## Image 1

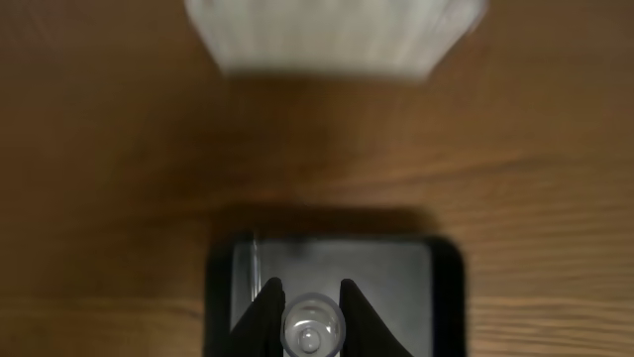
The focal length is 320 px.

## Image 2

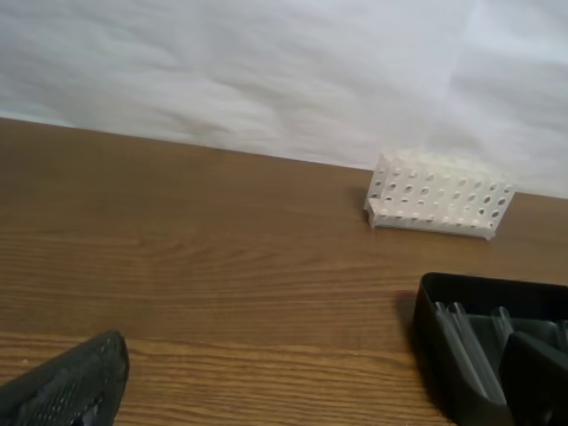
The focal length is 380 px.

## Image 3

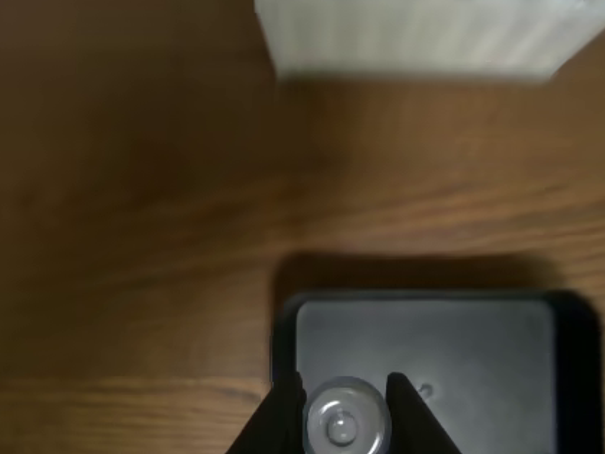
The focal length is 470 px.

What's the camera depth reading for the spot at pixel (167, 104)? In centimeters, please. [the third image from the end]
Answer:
approximately 28.6 cm
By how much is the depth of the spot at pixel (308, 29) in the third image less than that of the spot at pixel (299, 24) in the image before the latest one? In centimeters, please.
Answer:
27.4 cm
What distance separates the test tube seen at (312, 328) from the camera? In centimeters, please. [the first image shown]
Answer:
approximately 8.4 cm
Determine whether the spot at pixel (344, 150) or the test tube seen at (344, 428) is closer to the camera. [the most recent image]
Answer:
the test tube seen at (344, 428)
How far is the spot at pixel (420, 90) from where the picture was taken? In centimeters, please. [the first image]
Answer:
approximately 29.5 cm
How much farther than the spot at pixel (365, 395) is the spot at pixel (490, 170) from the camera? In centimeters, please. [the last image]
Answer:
approximately 21.6 cm
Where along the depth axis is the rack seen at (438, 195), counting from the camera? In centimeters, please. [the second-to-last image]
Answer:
approximately 46.9 cm
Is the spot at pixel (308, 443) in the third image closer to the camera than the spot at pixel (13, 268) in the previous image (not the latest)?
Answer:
yep
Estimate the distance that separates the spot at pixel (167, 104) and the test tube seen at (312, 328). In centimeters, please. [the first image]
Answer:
approximately 26.3 cm
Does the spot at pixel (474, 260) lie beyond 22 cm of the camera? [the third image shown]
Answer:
yep
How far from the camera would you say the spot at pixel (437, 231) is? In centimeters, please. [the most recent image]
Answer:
approximately 29.8 cm
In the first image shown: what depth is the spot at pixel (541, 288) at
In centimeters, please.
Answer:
approximately 27.4 cm
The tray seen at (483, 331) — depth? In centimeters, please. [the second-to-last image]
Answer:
approximately 34.7 cm
